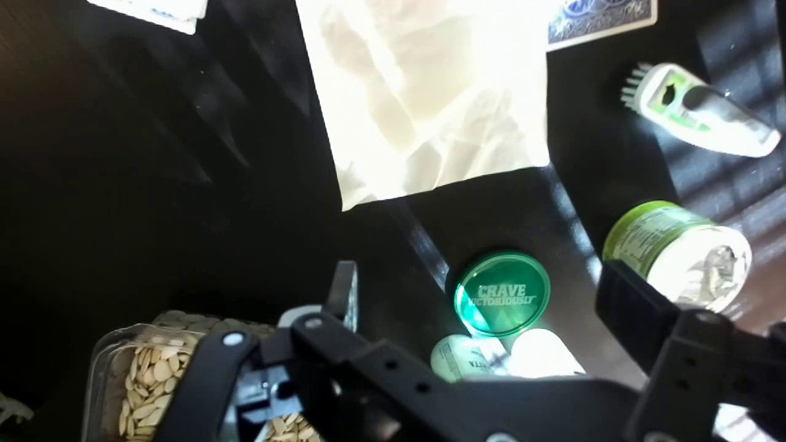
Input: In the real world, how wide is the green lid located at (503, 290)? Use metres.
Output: 0.085 m
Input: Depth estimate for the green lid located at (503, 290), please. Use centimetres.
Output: 39.6 cm
